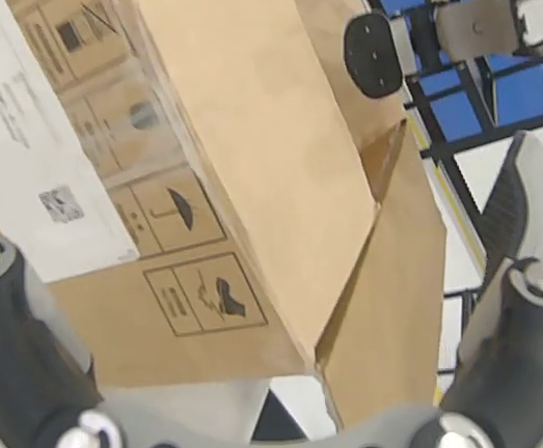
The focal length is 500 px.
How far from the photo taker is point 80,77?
17.7cm

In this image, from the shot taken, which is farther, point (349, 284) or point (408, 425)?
point (349, 284)

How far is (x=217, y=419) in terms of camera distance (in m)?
0.399

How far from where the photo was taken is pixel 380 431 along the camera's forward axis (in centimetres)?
6.8

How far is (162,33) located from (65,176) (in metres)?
0.077

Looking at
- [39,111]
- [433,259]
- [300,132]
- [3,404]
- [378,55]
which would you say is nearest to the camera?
[3,404]

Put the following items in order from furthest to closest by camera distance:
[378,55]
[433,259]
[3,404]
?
[433,259] > [378,55] > [3,404]

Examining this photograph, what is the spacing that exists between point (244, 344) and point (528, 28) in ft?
0.653

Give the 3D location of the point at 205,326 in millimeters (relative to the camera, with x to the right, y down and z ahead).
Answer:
(-27, 41, 218)

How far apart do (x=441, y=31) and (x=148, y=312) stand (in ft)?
0.832

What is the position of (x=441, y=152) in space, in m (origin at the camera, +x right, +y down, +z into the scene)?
(0.388, -0.159, 1.124)

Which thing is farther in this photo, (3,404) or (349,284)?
(349,284)

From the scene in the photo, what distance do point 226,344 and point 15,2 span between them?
0.158 meters

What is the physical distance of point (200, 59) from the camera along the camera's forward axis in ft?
0.588

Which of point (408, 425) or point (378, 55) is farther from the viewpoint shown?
point (378, 55)

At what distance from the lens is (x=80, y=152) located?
0.640 feet

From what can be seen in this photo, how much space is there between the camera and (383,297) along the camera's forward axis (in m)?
0.283

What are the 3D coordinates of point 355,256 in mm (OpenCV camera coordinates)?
(43, 16, 261)

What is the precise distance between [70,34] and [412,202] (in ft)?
0.917

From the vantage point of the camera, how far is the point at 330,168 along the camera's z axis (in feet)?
0.832

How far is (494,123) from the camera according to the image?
1.052 meters

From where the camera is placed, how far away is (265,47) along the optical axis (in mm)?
218

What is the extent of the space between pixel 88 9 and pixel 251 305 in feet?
0.412
